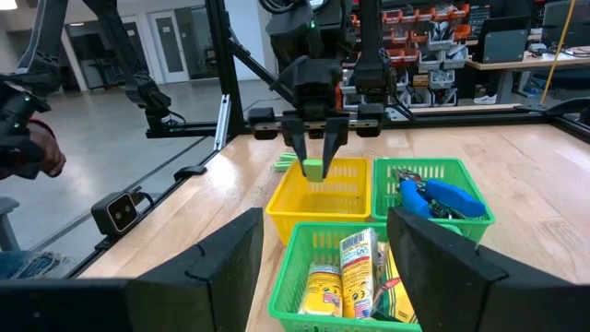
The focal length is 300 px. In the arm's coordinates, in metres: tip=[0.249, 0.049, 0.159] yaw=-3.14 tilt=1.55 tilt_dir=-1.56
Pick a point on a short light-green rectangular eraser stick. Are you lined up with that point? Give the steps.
Short light-green rectangular eraser stick: pixel (312, 164)
Going straight down, the gripper lands: below the image
Offset right in the image ≈ 0.002 m
Offset up in the image ≈ 0.254 m
Image right, in the arm's axes = (cos(yaw), sin(yaw)) = (cos(-3.14), sin(-3.14)) = (-1.000, -0.002)
Image up, in the arm's axes = (-sin(yaw), cos(yaw)) = (0.002, -1.000)
Move = offset right * image right + offset up * image up = 0.002 * (-1.000, -0.002) + 0.254 * (0.002, -1.000) = (-0.001, -0.254) m
Target = tip + move = (0.249, 0.049) + (-0.001, -0.254) = (0.248, -0.205) m
Distance to move = sqrt((-0.001)^2 + (-0.254)^2) = 0.254 m
Lined up (within 0.02 m)? 0.254 >= 0.02, so no
